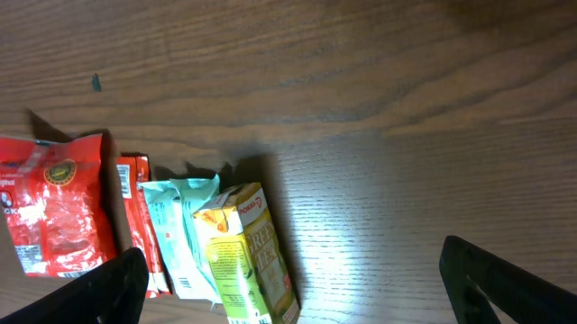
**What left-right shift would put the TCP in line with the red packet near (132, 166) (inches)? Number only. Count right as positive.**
-5.8

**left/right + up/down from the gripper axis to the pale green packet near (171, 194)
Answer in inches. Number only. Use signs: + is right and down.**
-4.0, 2.5

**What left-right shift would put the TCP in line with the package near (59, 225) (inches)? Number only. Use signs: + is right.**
-8.7

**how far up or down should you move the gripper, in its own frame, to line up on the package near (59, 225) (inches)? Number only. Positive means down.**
4.0

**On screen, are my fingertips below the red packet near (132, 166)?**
Yes

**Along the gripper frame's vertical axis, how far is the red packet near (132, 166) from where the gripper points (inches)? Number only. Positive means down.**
2.0

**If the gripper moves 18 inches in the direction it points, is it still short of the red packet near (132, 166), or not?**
No

